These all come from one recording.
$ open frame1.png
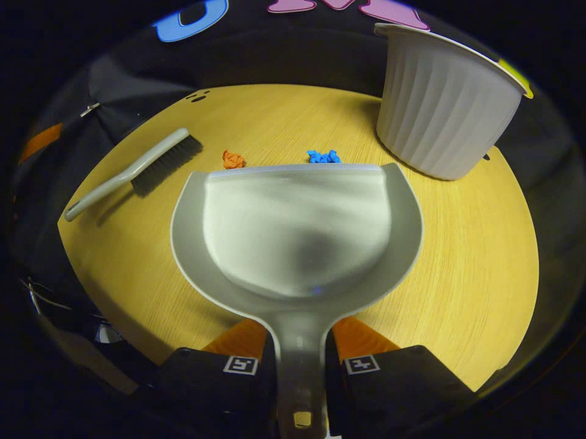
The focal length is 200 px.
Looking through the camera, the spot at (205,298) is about 17.0 centimetres away.
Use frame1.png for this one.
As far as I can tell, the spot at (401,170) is 15.2 centimetres from the camera.
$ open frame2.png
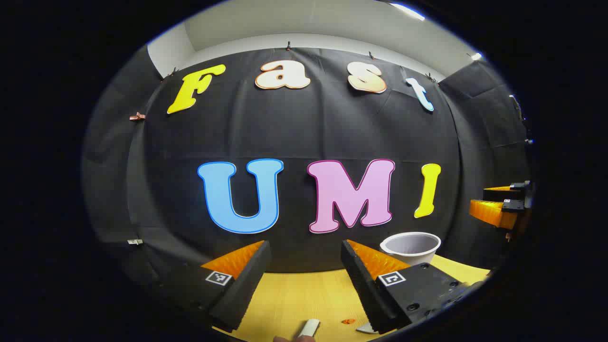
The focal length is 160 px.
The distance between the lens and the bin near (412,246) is 42.1 centimetres.
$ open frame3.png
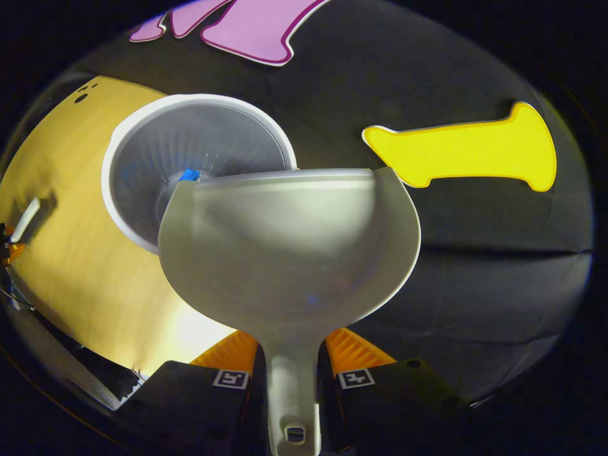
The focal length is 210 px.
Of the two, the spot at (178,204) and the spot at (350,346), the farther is the spot at (178,204).
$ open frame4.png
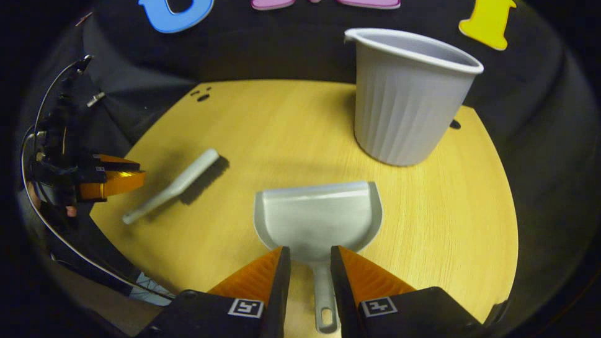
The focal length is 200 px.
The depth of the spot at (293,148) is 41.6 centimetres.
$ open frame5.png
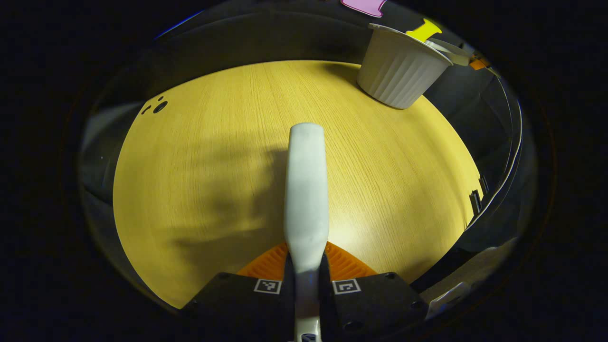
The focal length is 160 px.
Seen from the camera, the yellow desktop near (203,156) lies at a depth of 17.1 centimetres.
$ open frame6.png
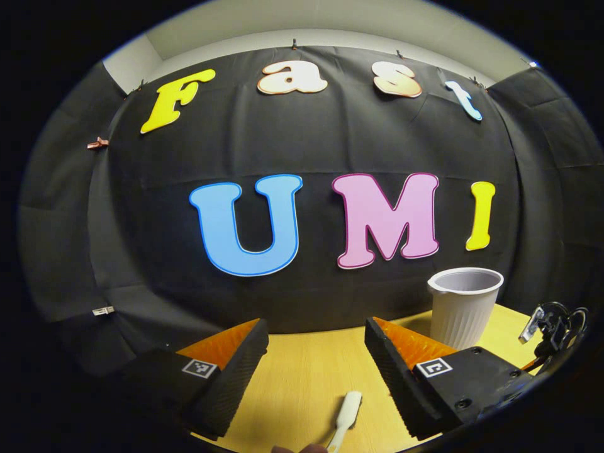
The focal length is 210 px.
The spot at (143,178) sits 48.5 centimetres from the camera.
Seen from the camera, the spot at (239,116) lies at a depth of 46.5 centimetres.
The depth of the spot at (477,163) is 45.6 centimetres.
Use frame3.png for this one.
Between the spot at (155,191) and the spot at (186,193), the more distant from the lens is the spot at (155,191).
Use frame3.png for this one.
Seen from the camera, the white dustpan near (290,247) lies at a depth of 17.2 centimetres.
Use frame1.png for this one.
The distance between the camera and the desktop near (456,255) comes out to 16.5 centimetres.
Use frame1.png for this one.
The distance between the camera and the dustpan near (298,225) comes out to 17.3 centimetres.
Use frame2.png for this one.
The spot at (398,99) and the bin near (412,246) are 68.7 centimetres apart.
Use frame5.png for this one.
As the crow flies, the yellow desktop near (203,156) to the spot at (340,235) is 20.7 centimetres.
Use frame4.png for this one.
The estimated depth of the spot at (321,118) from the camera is 47.0 centimetres.
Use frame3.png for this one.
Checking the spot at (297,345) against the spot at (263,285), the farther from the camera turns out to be the spot at (263,285).
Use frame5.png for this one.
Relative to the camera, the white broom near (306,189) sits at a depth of 10.7 centimetres.
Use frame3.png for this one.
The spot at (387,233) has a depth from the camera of 16.3 centimetres.
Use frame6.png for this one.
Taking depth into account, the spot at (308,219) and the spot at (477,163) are 62.2 centimetres apart.
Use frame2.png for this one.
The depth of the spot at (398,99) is 47.8 centimetres.
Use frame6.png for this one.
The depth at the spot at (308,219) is 49.7 centimetres.
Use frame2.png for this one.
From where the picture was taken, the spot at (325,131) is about 46.8 centimetres away.
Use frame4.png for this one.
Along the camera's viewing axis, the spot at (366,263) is 11.5 centimetres out.
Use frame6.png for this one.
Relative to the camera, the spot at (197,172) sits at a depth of 48.2 centimetres.
